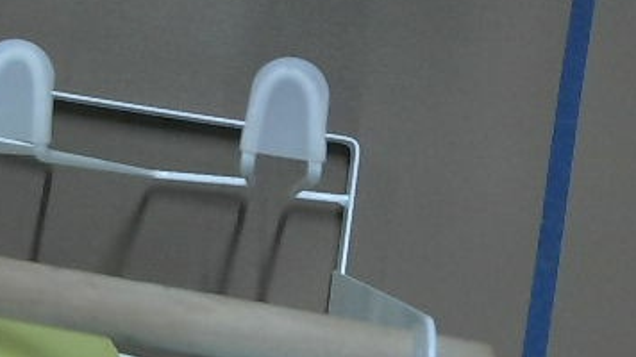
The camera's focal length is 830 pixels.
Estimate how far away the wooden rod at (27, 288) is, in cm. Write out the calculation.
Physical size ≈ 1.2 cm
Endpoints: (22, 317), (32, 263)
Size in pixels = √((32 - 22)² + (317 - 263)²) = 55 px
Depth = focal length × physical size / size in pixels = 830 × 1.2 / 55 = 18.1 cm
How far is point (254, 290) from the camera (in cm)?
35.2
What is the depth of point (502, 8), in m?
0.367
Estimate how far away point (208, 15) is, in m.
0.368
